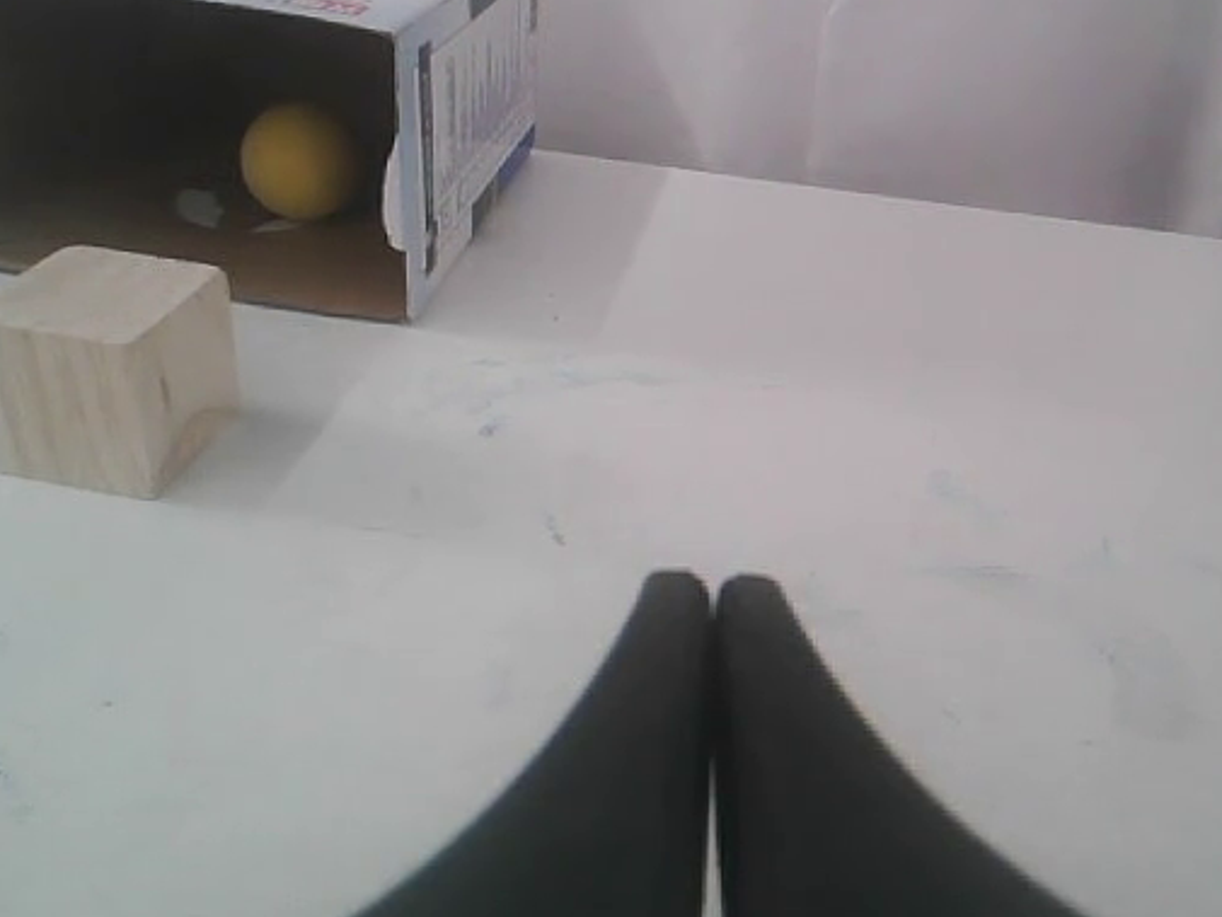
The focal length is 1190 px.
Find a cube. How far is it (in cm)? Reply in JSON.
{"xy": [98, 356], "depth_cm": 38.4}
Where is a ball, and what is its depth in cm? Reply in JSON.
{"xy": [298, 146], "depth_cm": 57.8}
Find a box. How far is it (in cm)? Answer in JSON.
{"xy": [119, 25], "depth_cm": 65.2}
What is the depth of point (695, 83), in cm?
76.1
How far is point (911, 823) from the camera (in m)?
0.07
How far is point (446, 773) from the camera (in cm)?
33.1
